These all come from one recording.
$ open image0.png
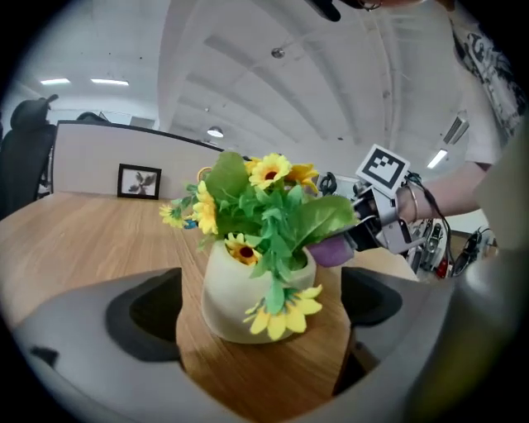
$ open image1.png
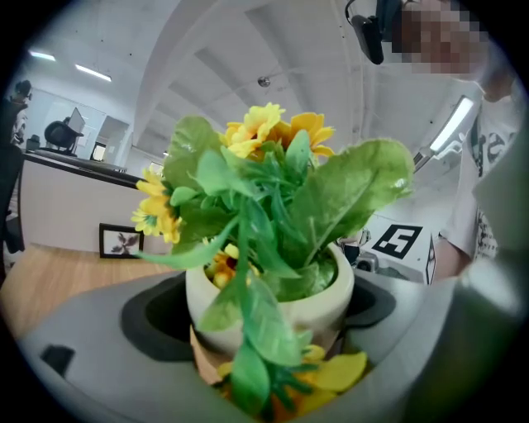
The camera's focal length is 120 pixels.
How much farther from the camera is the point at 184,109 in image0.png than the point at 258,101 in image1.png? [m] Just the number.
0.93
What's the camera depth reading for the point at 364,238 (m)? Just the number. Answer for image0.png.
0.18
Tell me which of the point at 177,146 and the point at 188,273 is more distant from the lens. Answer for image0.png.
point at 177,146
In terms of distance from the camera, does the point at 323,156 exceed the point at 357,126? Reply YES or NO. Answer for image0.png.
YES.
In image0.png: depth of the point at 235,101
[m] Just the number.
3.22
